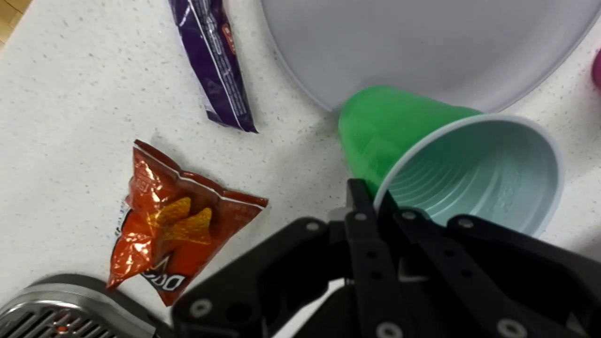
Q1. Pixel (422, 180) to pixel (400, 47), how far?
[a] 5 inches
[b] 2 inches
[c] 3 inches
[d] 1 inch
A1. a

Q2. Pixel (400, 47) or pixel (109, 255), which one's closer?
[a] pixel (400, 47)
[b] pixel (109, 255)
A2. a

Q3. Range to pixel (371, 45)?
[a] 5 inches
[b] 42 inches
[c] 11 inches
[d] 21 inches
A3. c

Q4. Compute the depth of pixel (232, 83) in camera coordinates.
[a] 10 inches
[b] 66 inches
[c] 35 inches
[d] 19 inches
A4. a

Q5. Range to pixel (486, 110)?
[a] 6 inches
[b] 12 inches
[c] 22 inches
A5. b

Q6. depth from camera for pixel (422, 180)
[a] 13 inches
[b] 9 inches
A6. b

